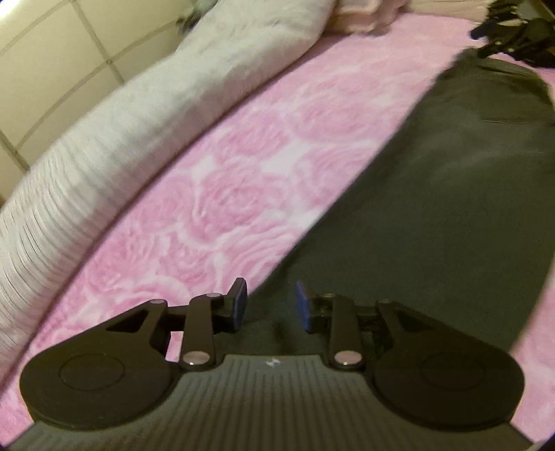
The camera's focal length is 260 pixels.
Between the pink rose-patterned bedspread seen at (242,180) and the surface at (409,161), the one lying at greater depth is the pink rose-patterned bedspread seen at (242,180).
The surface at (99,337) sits 6.1 centimetres from the camera.
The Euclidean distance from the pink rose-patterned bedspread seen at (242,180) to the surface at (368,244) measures 18.7 centimetres.
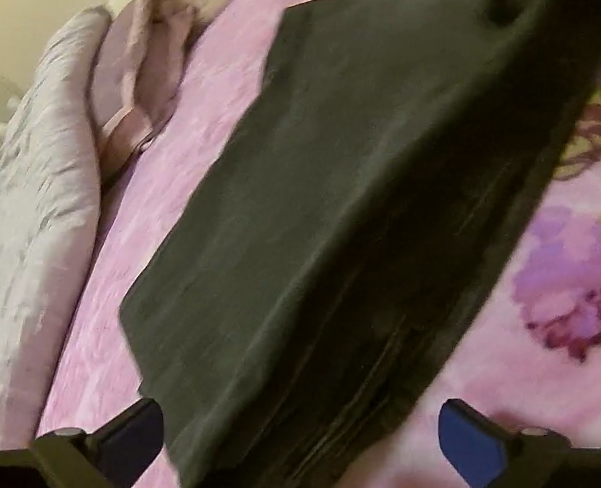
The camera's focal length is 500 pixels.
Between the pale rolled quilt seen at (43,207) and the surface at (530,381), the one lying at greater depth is the pale rolled quilt seen at (43,207).
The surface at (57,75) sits 97.9 centimetres from the camera.
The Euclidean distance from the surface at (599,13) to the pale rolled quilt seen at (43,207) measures 94.0 centimetres.
